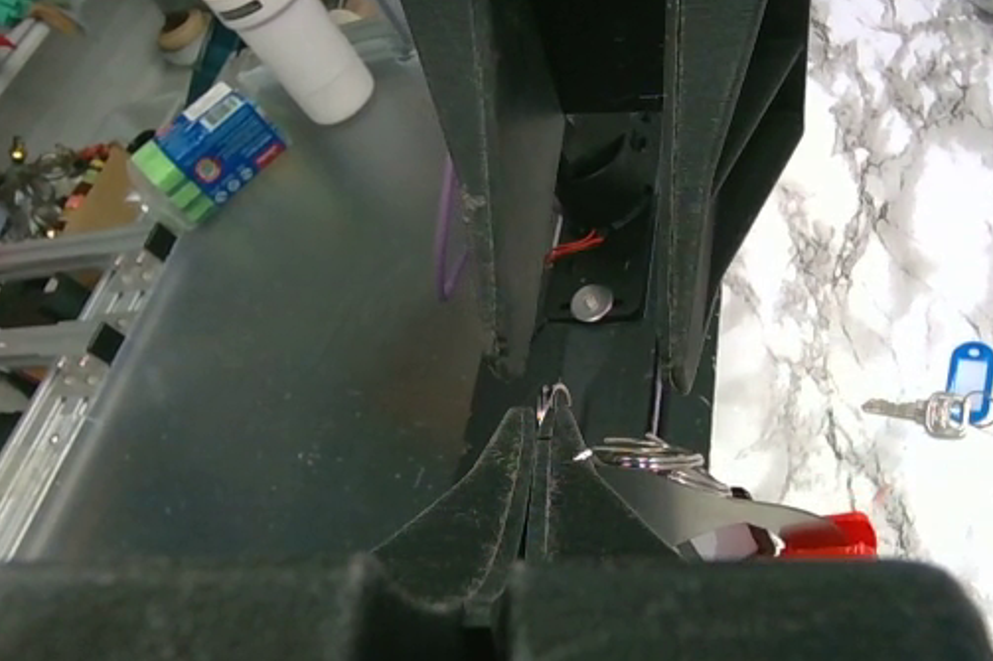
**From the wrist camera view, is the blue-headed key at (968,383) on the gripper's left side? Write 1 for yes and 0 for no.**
0

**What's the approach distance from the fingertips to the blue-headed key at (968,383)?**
Around 15.8 cm.

